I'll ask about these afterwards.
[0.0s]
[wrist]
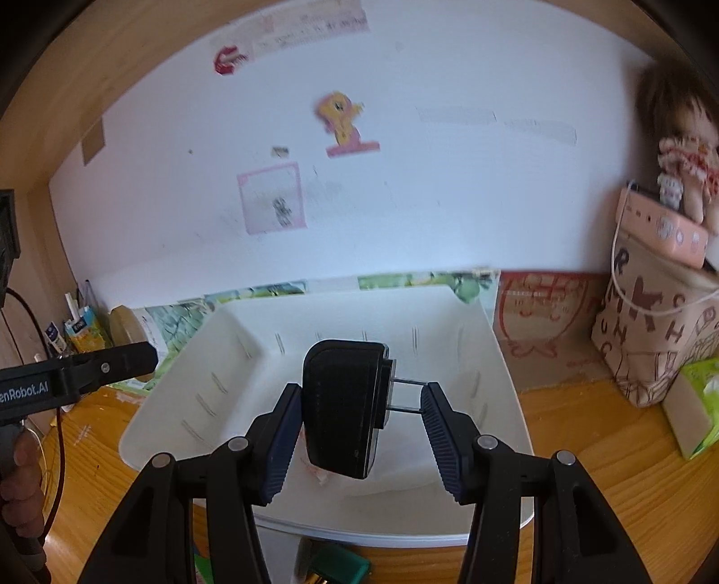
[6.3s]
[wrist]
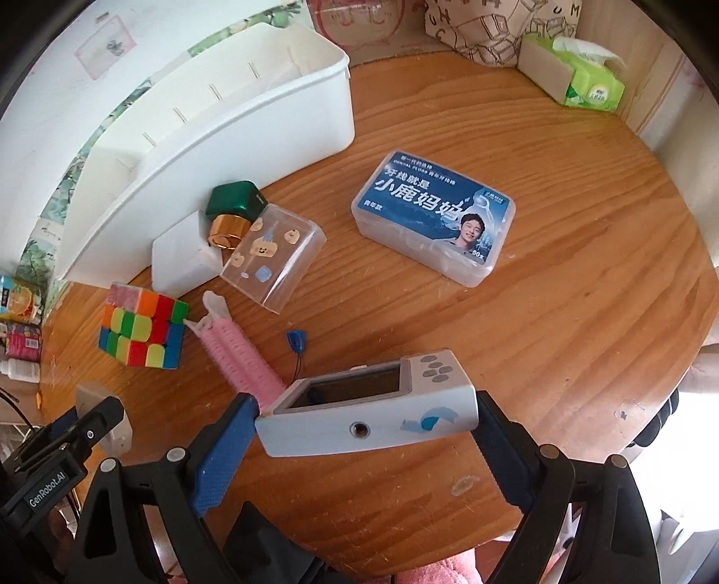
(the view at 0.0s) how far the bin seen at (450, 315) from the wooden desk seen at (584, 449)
Around 0.215 meters

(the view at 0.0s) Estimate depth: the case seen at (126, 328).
Around 0.122 meters

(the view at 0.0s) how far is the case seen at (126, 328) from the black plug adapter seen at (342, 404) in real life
Around 0.138 meters

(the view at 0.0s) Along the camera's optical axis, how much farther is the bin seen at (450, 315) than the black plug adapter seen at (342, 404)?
Around 0.196 meters

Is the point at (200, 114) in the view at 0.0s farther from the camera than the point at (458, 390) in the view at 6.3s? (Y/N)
Y

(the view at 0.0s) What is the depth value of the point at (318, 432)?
Around 0.112 meters

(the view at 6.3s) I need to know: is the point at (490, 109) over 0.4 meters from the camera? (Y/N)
N

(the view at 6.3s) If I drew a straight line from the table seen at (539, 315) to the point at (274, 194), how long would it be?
Around 0.219 meters

